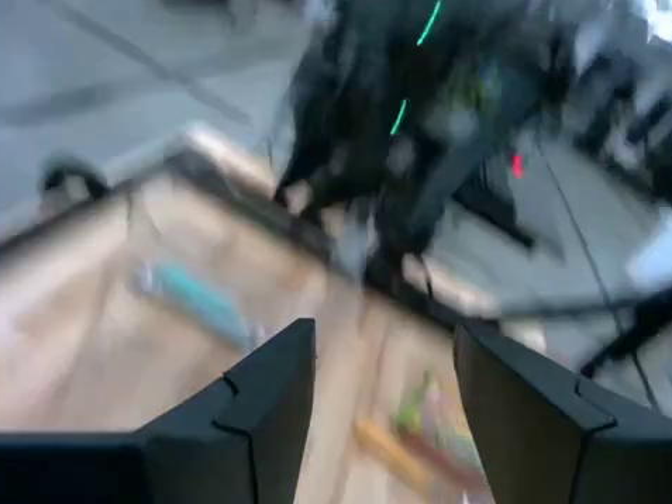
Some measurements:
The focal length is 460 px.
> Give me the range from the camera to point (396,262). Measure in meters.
0.699 m
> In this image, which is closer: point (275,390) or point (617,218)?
Point (275,390)
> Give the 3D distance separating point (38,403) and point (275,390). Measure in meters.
0.411 m
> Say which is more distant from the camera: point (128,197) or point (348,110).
Point (128,197)
